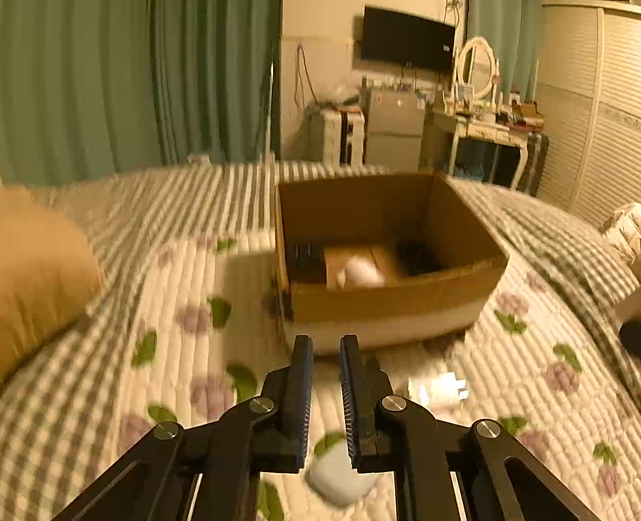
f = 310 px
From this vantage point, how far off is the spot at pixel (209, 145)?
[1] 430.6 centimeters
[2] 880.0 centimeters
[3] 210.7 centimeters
3
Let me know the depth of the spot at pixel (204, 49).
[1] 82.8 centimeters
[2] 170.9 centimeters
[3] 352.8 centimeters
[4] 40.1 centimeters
2
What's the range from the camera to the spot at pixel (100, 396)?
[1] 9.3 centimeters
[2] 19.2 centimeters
2
